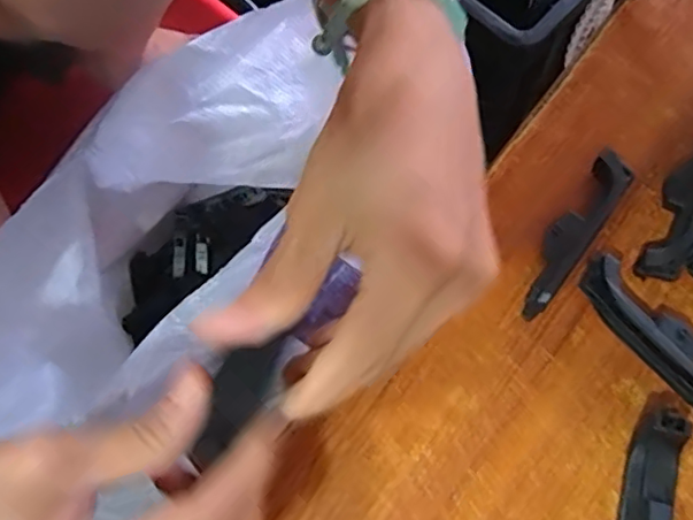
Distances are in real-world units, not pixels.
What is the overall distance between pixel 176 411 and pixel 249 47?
0.278 meters

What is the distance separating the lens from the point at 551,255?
25.0 cm

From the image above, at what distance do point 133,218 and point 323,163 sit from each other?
332 mm

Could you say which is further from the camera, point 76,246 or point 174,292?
point 174,292

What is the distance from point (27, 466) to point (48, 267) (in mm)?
261

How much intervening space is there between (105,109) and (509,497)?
300 millimetres

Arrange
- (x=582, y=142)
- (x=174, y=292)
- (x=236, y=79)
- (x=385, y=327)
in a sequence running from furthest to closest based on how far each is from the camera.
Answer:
(x=174, y=292)
(x=236, y=79)
(x=582, y=142)
(x=385, y=327)

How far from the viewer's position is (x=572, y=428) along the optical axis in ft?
0.779

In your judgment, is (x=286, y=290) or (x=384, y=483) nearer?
(x=286, y=290)

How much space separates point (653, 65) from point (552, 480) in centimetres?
18.1

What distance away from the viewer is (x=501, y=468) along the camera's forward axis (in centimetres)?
23.6

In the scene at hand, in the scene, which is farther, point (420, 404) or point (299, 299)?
point (420, 404)

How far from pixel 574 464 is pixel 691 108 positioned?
15.9 centimetres

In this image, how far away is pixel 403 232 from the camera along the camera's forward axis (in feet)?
0.573

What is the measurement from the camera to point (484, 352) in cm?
24.8

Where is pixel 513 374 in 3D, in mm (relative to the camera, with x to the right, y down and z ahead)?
(65, 44, 245)

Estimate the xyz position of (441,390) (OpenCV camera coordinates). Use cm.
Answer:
(3.7, 5.0, 24.5)

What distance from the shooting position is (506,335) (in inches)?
9.79

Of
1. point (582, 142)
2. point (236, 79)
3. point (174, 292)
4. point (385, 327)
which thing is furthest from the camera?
point (174, 292)

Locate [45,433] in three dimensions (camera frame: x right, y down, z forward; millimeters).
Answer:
(-88, 51, 194)

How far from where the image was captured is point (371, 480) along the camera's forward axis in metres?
0.238

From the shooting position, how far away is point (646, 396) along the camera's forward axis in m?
0.239

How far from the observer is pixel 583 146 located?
0.869 feet
